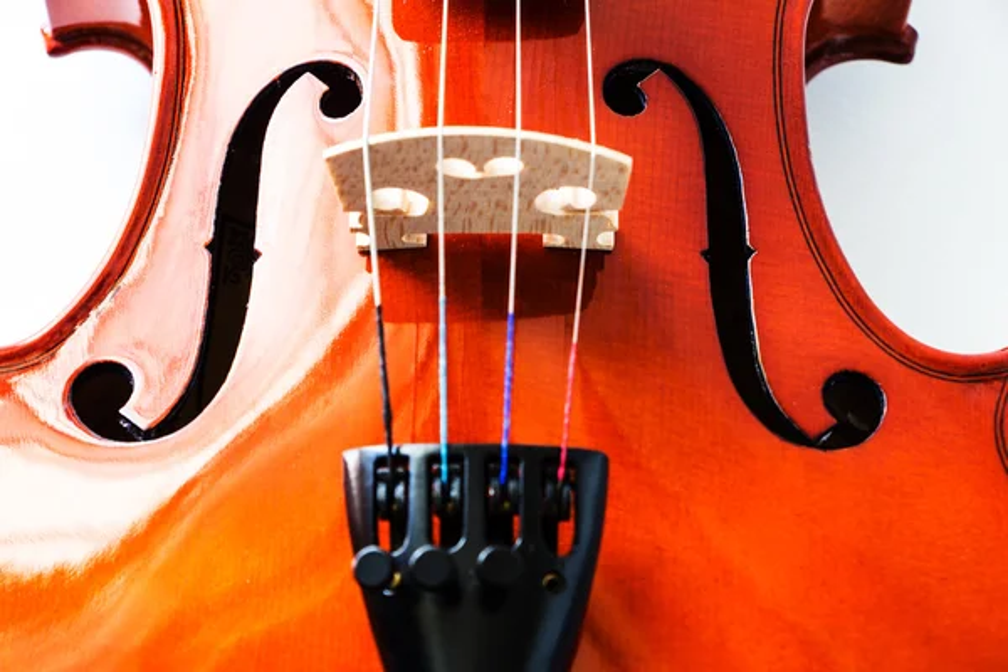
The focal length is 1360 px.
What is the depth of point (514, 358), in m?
0.20
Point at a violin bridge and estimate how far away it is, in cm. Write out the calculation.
Pixel: (481, 187)
Edge pixels: (333, 180), (625, 190)
Span in the image = √((625 − 333)² + (190 − 180)²) = 292 px
True span ≈ 4.1 cm
Distance from the camera = focal length × true span ÷ span in the image = 1360 × 4.1 ÷ 292 = 19.1 cm
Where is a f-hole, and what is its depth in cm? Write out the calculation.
Pixel: (735, 274)
Edge pixels: (640, 59), (832, 449)
Span in the image = √((832 − 640)² + (449 − 59)²) = 435 px
True span ≈ 6.7 cm
Distance from the camera = focal length × true span ÷ span in the image = 1360 × 6.7 ÷ 435 = 20.9 cm
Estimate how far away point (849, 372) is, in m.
0.20
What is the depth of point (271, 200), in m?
0.22
